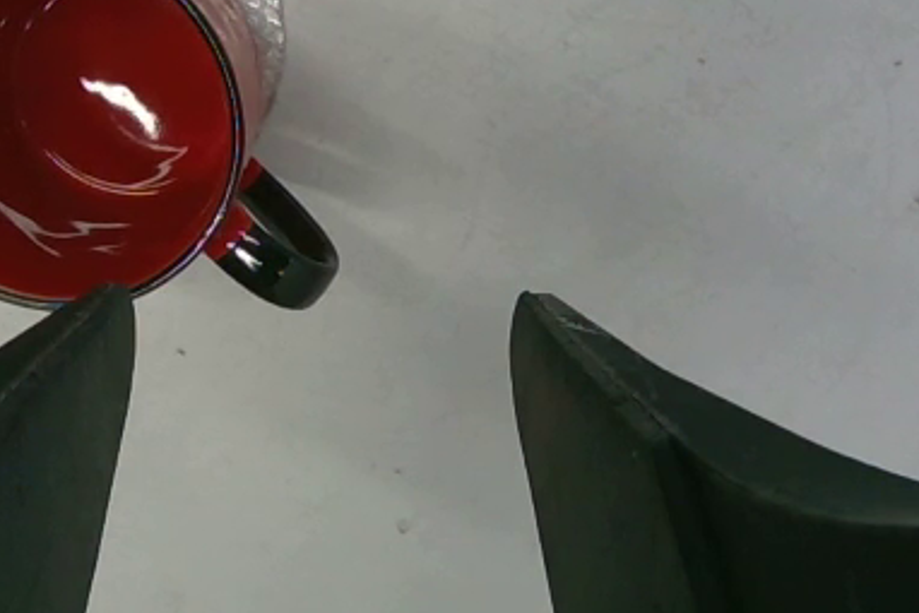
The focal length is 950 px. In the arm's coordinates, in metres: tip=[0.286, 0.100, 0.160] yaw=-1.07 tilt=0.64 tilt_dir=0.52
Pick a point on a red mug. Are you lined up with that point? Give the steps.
Red mug: at (66, 99)
Where the gripper would land, going straight down: (331, 140)
Error right in the picture ~ -0.081 m
Error up in the picture ~ 0.014 m
Picture right, in the arm's axes = (cos(yaw), sin(yaw)) = (cos(-1.07), sin(-1.07)) = (0.480, -0.877)
Picture up, in the arm's axes = (-sin(yaw), cos(yaw)) = (0.877, 0.480)
Move = error right * picture right + error up * picture up = -0.081 * (0.480, -0.877) + 0.014 * (0.877, 0.480) = (-0.027, 0.078) m
Goal = tip + move = (0.286, 0.100) + (-0.027, 0.078) = (0.259, 0.178) m
Distance to move = sqrt((-0.027)**2 + 0.078**2) = 0.083 m
Lined up (within 0.02 m)? 0.083 >= 0.02, so no
